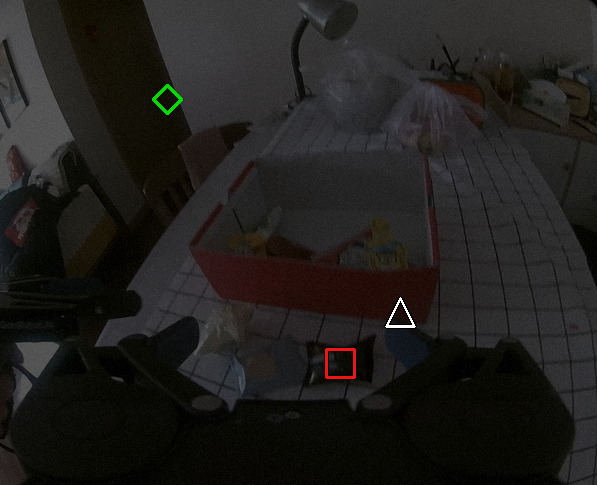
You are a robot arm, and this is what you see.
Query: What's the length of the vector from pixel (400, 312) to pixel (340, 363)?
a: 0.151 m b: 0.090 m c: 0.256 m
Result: b
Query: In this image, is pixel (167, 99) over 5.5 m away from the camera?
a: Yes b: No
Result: b
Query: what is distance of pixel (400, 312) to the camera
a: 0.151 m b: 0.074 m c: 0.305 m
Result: c
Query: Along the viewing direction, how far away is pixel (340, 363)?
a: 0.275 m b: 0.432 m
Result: a
